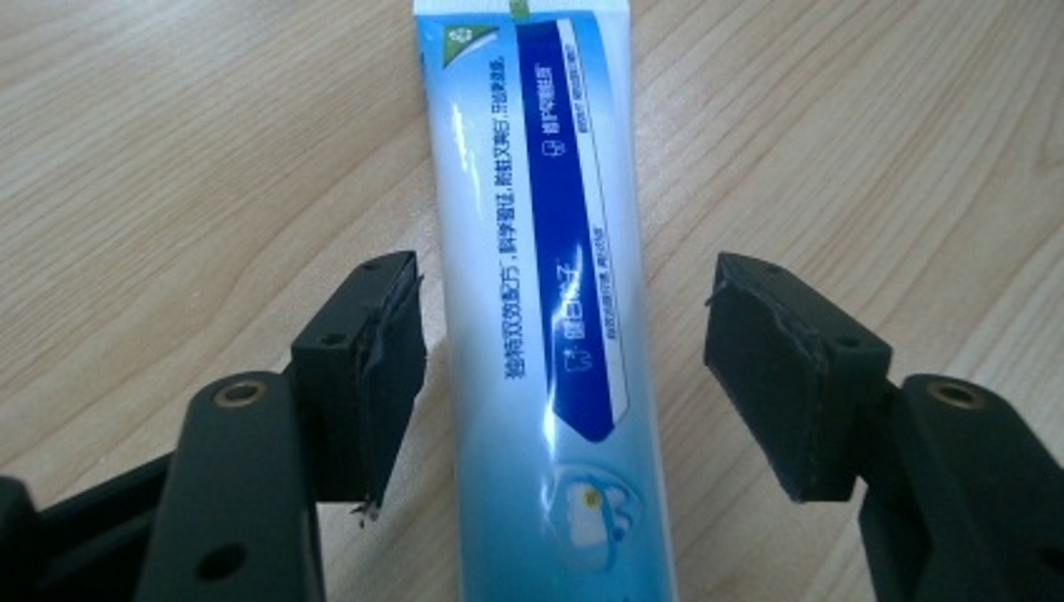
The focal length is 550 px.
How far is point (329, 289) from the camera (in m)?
0.132
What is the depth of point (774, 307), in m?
0.083
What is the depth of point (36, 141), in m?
0.140
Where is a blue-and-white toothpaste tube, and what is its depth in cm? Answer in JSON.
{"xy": [525, 63], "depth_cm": 12.1}
